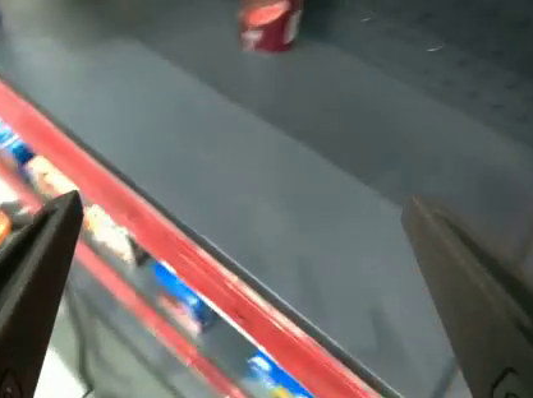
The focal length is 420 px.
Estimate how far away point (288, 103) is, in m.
0.414
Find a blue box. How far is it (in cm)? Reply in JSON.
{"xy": [292, 397], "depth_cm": 55.9}
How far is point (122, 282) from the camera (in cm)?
74.0
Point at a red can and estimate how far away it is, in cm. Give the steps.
Position in the image: (266, 21)
Edges: (240, 21), (299, 21)
Size in pixels = 299 - 240 = 59 px
Actual size ~ 6.2 cm
Depth = focal length * actual size / size in pixels = 420 * 6.2 / 59 = 44.1 cm
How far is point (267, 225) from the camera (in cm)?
34.5
